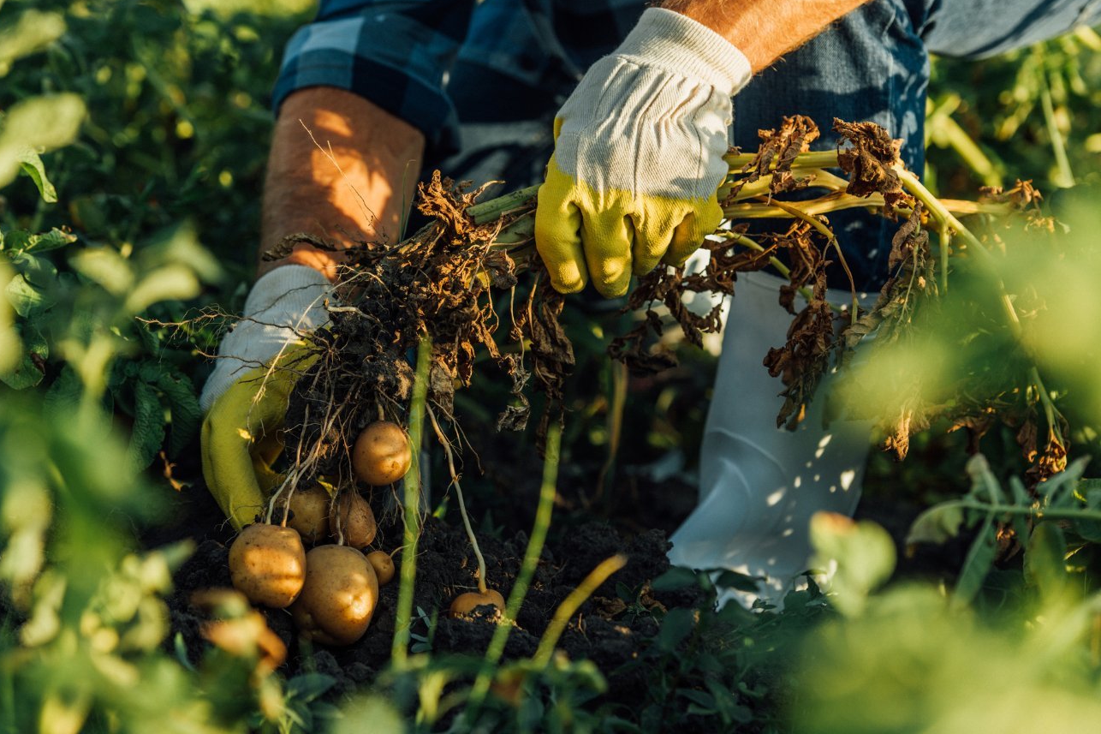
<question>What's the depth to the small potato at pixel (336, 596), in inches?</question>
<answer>It's roughly 36 inches from the lens.</answer>
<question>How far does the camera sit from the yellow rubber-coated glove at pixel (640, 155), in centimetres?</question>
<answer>Close to 105 centimetres.</answer>
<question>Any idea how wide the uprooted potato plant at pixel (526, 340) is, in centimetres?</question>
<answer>27 centimetres wide.</answer>
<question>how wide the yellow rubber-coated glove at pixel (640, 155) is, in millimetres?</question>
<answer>About 115 millimetres.</answer>
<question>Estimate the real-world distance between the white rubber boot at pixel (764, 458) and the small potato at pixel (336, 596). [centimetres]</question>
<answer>My estimate is 43 centimetres.</answer>
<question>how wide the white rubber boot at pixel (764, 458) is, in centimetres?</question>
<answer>About 13 centimetres, judging by the image.</answer>
